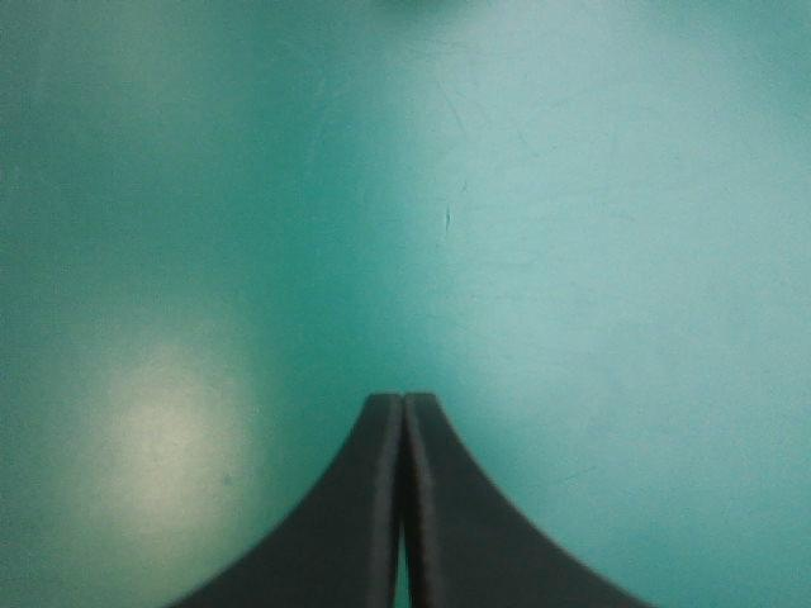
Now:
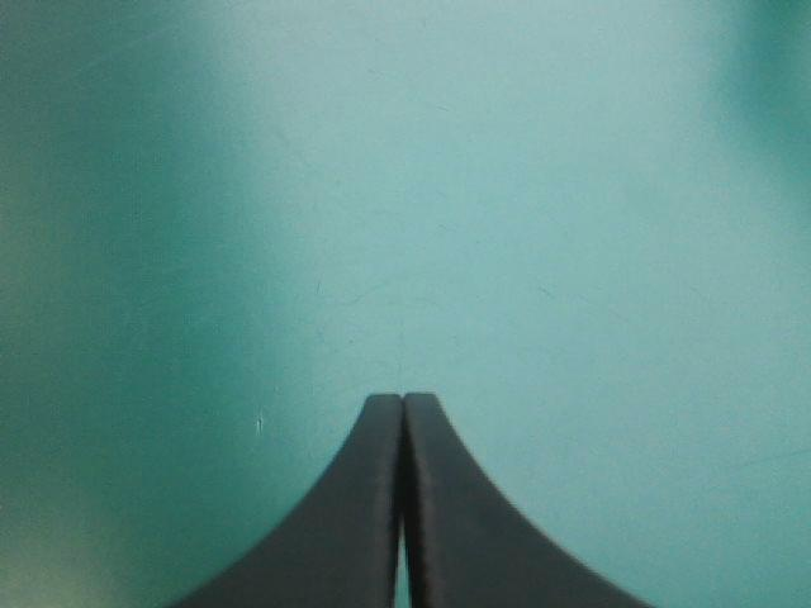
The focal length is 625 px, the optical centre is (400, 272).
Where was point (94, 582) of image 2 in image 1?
[280, 339]
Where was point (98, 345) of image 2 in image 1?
[292, 112]
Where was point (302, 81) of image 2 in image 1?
out of view
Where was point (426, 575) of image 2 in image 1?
on the gripper
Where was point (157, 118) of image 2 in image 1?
out of view
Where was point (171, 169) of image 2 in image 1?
out of view
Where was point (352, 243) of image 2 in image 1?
[575, 31]
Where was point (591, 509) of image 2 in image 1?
[809, 369]
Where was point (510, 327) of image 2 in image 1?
[752, 153]
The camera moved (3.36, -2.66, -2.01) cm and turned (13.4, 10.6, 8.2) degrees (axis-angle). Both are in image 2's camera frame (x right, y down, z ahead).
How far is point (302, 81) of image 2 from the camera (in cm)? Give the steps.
Match in image 1: out of view, so can't triangulate
Depth by eye: about 33.6 cm
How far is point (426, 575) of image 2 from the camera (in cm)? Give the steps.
Match in image 1: it moves with the camera, so can't triangulate
Depth by eye: about 6.6 cm
